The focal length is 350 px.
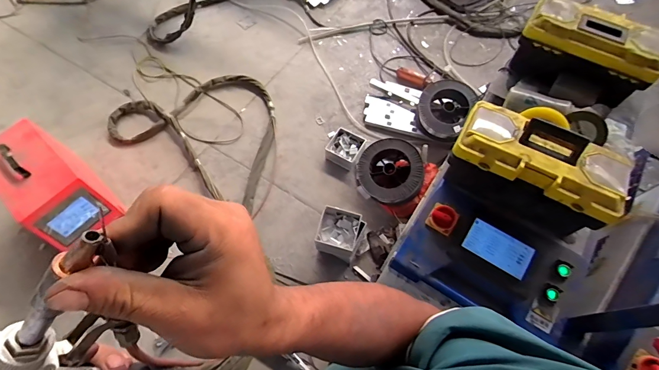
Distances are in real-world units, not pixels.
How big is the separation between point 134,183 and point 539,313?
1.778m

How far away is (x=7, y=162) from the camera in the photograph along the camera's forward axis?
4.419ft

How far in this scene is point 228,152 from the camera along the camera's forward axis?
1.799m

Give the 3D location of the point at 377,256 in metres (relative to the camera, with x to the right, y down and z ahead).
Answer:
(0.208, 0.309, 1.487)

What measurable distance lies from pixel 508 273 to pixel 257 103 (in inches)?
60.07

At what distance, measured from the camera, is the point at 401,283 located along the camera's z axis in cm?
102.3

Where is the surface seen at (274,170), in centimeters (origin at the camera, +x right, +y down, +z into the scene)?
(-27.5, -7.3, 173.5)

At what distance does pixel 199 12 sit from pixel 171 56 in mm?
370

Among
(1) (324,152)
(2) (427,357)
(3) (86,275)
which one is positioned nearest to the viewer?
(3) (86,275)

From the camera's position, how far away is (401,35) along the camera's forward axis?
2140 mm

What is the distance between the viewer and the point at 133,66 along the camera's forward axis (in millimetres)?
2081

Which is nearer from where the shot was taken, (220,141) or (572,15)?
(572,15)

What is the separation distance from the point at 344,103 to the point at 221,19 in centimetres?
105.8

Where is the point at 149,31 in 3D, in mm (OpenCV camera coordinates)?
(-1147, -977, 2199)

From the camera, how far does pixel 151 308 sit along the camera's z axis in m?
0.179

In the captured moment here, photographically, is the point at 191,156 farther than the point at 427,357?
Yes

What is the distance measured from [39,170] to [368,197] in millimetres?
1368

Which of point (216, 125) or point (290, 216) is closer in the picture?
point (290, 216)

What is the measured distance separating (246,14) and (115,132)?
3.731 feet

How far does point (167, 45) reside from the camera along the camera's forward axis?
7.038 ft

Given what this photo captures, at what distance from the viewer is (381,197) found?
161.5 centimetres

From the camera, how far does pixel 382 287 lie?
35.1 centimetres

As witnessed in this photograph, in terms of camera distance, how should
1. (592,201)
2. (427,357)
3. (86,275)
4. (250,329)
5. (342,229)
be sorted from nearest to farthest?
(86,275)
(250,329)
(427,357)
(592,201)
(342,229)
